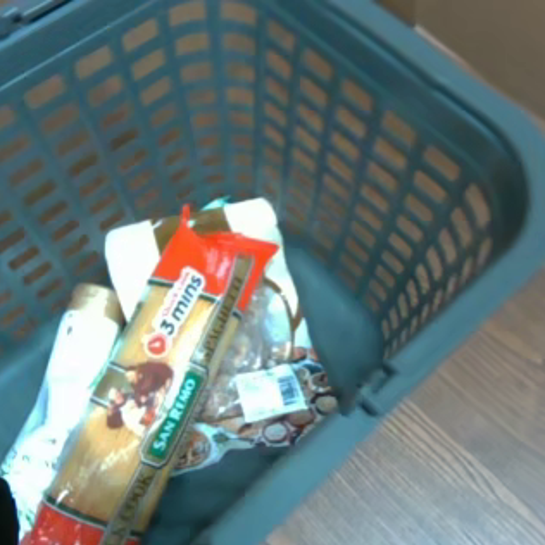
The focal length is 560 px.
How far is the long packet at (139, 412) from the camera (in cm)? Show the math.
Physical size ≈ 7.4 cm
Edge pixels: (93, 391), (183, 432)
Size in the image = sqrt((183 - 93)^2 + (432 - 391)^2) = 99 px
Distance = focal length * physical size / size in the image = 560 * 7.4 / 99 = 41.9 cm
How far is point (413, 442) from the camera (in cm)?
50.2
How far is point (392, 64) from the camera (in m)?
0.309
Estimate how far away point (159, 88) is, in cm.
40.0
